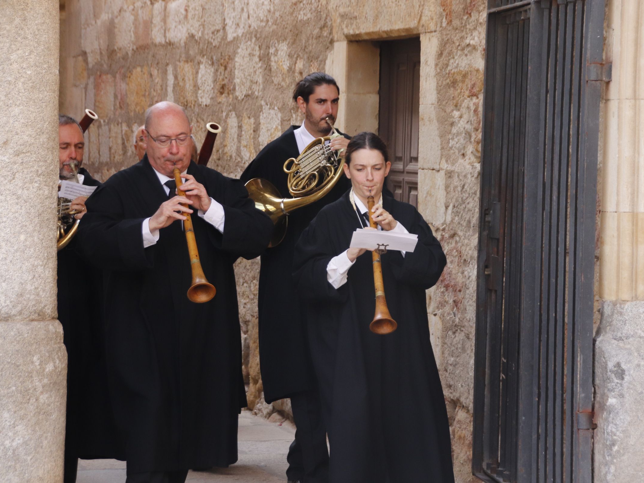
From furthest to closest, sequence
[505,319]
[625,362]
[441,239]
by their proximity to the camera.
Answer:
[441,239]
[505,319]
[625,362]

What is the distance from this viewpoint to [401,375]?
7804 mm

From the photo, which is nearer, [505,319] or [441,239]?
[505,319]

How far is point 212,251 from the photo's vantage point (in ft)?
28.9

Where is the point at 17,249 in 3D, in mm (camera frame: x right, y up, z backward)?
(-950, -25, -6432)

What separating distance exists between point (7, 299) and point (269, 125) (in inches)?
268

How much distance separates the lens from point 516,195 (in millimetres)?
8170

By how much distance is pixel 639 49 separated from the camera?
704cm

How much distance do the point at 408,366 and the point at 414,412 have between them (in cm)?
18

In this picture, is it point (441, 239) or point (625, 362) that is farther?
point (441, 239)

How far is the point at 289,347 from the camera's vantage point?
998 centimetres

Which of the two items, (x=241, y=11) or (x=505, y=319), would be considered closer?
(x=505, y=319)

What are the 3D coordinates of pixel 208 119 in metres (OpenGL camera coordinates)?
(-0.83, 0.88, -14.99)

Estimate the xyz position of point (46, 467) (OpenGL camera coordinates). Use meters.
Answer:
(-0.87, -0.71, -6.53)

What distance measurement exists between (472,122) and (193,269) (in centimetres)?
200

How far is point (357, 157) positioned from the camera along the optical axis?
26.0 feet

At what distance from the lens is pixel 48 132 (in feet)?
21.5

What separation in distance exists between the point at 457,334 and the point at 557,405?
224 centimetres

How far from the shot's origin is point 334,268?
7.66 meters

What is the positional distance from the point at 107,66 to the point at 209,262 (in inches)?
414

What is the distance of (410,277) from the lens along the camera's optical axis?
7714mm

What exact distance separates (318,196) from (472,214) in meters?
0.72

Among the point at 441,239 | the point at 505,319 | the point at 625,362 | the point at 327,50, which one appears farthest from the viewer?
the point at 327,50
